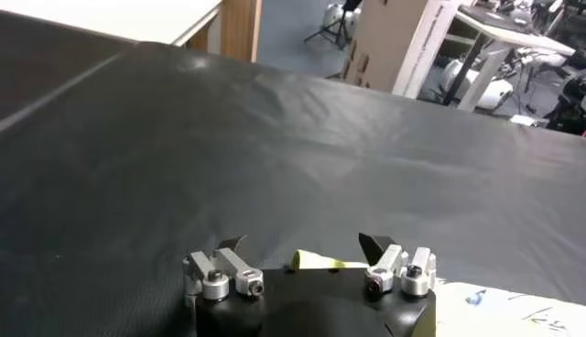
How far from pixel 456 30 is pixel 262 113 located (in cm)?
413.8

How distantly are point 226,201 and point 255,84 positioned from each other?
0.24 metres

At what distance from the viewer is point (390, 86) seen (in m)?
1.19

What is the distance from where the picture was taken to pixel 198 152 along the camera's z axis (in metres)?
0.32

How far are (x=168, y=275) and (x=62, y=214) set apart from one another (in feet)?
0.33

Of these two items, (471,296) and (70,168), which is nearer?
(471,296)

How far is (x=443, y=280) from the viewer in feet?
0.82

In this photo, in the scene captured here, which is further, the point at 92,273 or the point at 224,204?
the point at 224,204

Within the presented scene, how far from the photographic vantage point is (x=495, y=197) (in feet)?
1.18

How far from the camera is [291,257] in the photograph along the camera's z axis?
242 mm

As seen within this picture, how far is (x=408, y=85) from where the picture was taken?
115.0 centimetres

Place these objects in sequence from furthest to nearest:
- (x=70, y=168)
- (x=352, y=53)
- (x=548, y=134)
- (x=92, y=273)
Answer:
1. (x=352, y=53)
2. (x=548, y=134)
3. (x=70, y=168)
4. (x=92, y=273)

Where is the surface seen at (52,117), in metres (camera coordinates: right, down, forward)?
(-0.252, -0.054, 0.311)

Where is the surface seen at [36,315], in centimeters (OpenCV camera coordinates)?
(-15.2, 8.6, 17.6)

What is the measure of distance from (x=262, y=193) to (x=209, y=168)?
6.0 centimetres

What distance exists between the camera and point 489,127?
49.8 cm

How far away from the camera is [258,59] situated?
2.65 m

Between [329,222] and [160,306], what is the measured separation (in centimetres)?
15.1

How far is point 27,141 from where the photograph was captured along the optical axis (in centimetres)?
27.9

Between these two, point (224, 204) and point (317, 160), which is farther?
point (317, 160)

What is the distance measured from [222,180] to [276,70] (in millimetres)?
279

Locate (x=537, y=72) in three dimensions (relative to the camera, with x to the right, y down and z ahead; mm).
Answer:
(3200, -1261, 3888)

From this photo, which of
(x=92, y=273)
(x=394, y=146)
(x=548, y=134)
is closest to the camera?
(x=92, y=273)
